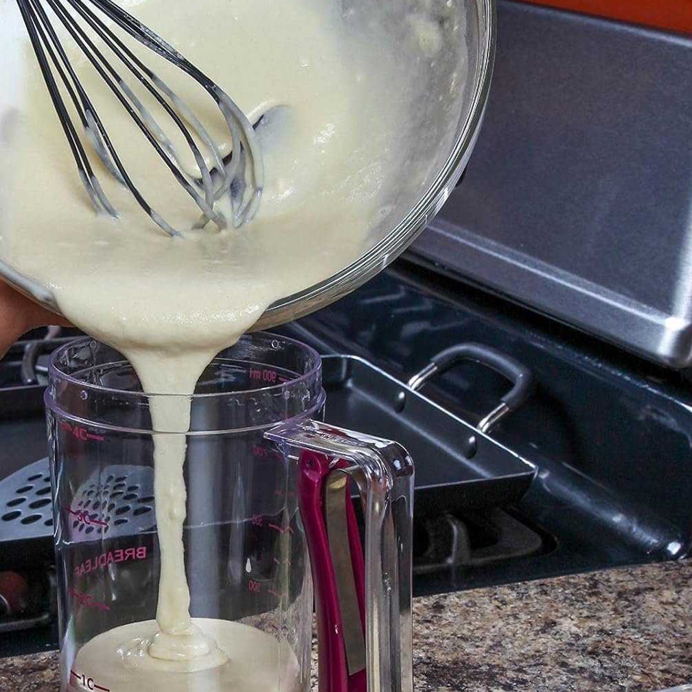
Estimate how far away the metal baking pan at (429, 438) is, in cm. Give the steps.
Edge pixels: (322, 362), (523, 495)
Actual size: about 18.6 cm
Apparent size = sqrt((523 - 322)^2 + (495 - 362)^2) = 241 px
Focal length: about 1350 px
Depth = focal length * actual size / apparent size = 1350 * 18.6 / 241 = 104.2 cm
